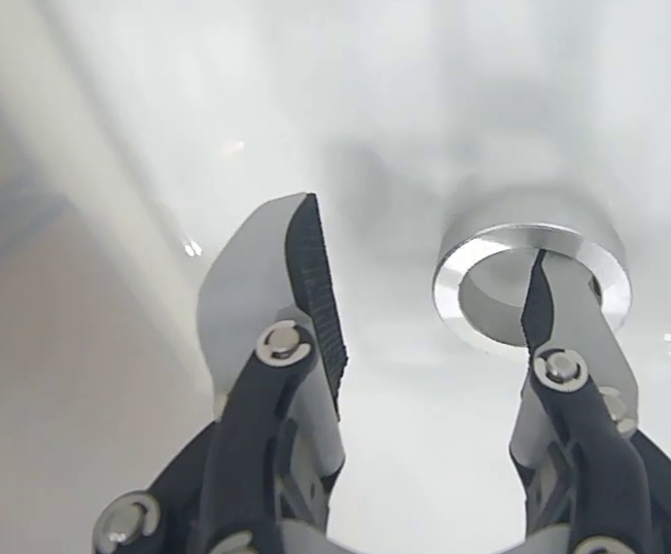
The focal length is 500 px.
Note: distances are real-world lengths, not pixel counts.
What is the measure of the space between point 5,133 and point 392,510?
23.0 cm

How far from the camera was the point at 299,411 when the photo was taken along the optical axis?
84 mm

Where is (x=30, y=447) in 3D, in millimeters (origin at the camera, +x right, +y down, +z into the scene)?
(-79, 44, 142)

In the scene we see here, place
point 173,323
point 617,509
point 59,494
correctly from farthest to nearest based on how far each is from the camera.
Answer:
point 173,323 → point 59,494 → point 617,509

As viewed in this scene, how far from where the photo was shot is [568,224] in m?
0.111

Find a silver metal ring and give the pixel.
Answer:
(464, 284)

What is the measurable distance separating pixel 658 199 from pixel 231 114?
0.109 meters

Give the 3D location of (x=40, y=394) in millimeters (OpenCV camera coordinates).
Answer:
(-83, 33, 154)

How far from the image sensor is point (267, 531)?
0.218ft

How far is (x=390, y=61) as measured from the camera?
0.349 ft

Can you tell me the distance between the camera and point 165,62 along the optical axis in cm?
12.4

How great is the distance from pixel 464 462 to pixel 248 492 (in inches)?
6.38

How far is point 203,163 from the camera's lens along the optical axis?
0.466 feet

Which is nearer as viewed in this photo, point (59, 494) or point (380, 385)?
point (59, 494)

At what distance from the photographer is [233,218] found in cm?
15.3

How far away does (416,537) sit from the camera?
27.5 cm

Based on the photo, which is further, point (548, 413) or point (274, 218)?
point (274, 218)

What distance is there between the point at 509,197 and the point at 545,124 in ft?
0.071
